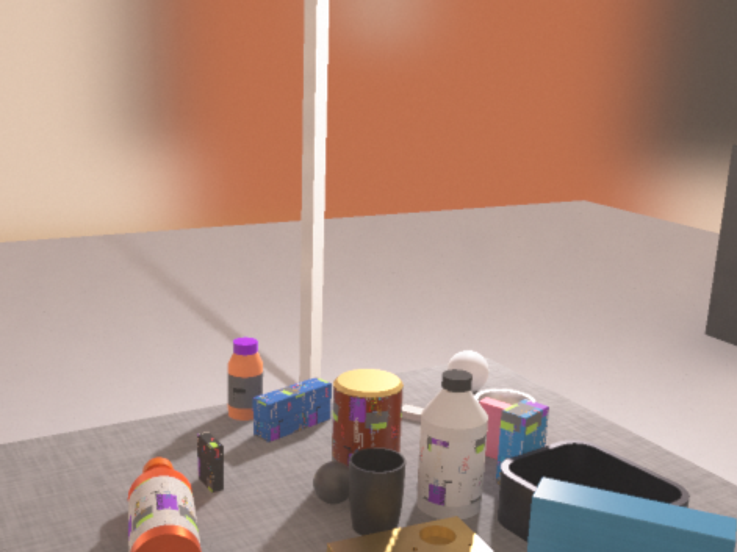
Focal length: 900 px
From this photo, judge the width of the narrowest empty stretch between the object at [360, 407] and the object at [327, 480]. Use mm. 12
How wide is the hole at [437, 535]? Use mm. 35
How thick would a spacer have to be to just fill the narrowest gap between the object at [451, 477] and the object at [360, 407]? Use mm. 35
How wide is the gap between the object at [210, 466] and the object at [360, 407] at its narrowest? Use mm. 116
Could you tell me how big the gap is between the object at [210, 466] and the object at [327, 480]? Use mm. 94
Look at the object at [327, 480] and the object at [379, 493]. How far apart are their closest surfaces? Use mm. 16
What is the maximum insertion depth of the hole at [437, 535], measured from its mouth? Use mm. 12
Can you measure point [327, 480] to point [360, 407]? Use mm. 81
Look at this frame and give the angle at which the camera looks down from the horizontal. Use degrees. 15
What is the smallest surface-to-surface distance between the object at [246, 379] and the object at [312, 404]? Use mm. 35
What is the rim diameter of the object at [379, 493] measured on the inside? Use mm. 50
